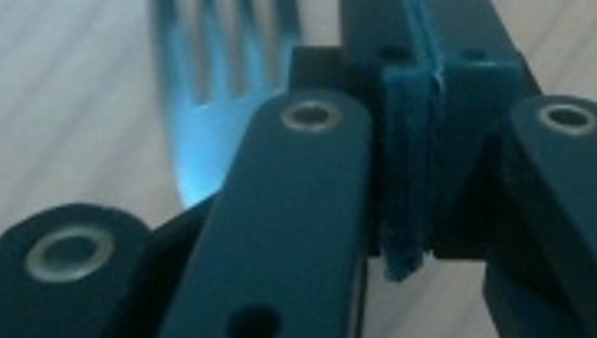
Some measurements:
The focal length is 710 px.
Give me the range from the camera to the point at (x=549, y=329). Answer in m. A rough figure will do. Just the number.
0.08
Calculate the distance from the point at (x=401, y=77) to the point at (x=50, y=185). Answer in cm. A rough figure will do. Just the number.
6
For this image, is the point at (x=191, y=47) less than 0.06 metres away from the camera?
Nope
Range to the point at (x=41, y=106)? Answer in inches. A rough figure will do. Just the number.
4
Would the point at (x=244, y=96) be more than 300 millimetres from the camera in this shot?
Nope
